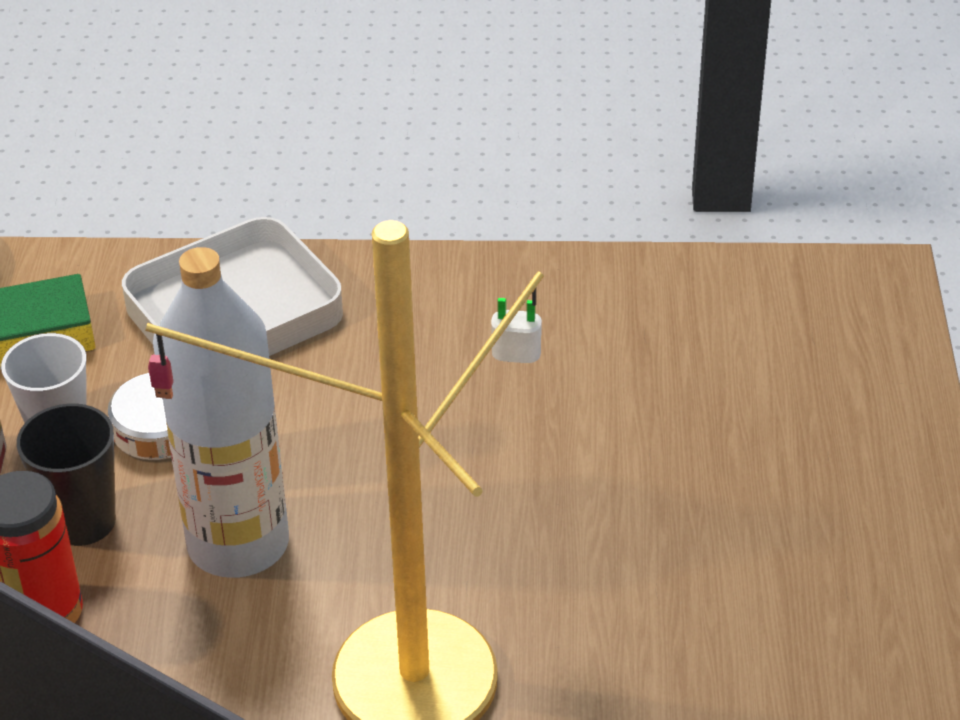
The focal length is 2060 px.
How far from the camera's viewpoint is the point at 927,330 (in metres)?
1.941

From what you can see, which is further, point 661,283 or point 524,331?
point 661,283

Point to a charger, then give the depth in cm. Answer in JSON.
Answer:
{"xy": [517, 335], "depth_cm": 155.0}

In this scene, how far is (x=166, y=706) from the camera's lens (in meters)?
1.368

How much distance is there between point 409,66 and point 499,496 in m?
1.773

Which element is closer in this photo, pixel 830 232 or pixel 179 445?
pixel 179 445

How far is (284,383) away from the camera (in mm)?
1899

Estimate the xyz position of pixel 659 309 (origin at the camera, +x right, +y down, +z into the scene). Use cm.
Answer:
(17.2, -4.8, 196.8)

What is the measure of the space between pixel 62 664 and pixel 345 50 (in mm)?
2198

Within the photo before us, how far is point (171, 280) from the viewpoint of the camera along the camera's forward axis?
2004mm

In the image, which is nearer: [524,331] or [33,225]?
[524,331]

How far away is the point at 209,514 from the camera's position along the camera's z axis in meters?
1.676

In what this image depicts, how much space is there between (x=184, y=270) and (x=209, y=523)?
247 mm

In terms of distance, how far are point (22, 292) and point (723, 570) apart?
0.712 m

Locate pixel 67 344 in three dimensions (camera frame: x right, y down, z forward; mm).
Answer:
(-367, -14, 1830)

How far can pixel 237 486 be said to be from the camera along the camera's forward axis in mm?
1654

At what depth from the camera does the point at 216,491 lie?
1655 mm

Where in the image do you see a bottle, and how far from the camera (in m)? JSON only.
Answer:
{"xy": [223, 426], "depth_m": 1.606}

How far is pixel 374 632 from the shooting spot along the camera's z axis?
1663 millimetres
